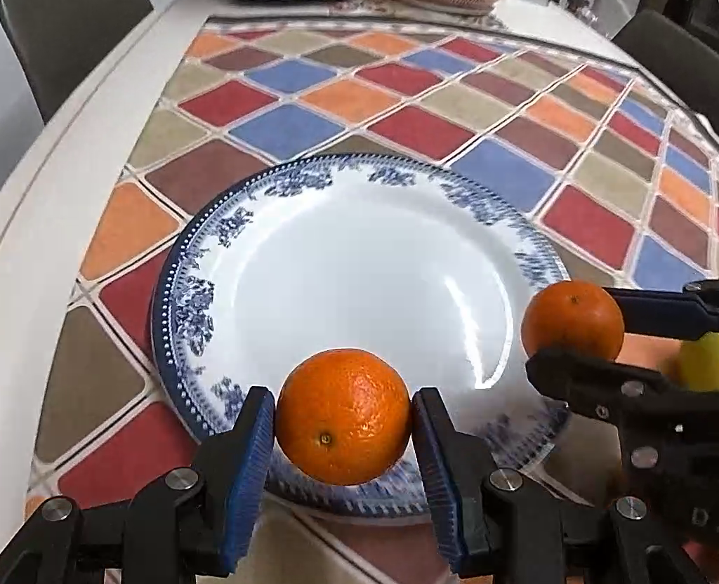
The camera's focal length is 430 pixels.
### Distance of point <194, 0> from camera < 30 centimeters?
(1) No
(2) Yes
(1)

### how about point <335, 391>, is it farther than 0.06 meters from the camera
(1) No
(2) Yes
(2)

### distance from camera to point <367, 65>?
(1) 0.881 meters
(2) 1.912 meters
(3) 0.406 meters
(3)

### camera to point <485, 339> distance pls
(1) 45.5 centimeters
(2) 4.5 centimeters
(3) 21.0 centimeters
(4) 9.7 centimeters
(3)

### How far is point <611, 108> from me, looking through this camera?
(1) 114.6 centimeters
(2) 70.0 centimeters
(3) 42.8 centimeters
(3)

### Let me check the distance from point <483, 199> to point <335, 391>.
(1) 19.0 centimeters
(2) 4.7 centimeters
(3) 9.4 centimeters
(1)

